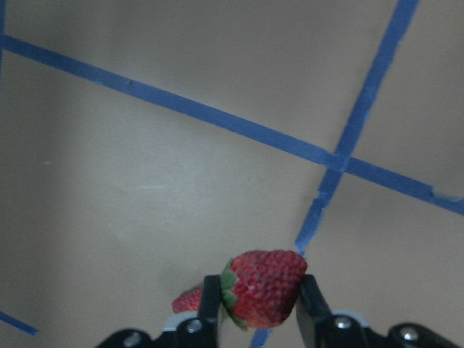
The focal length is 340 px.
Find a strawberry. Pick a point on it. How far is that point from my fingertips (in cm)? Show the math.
Where the fingertips would meet: pixel (258, 296), depth: about 16.0 cm
Strawberry: pixel (259, 280), depth: about 13.3 cm
Forward = object depth - fingertip depth = 13.3 - 16.0 = -2.7 cm
Right of the fingertips: about -0.2 cm
Down from the fingertips: about -1.6 cm
Total distance = sqrt(forward^2 + right^2 + down^2) = sqrt((-2.7)^2 + (-0.2)^2 + (-1.6)^2) = 3.1 cm
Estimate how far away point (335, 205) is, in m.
0.20
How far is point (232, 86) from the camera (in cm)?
19.9
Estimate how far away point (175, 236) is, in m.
0.23
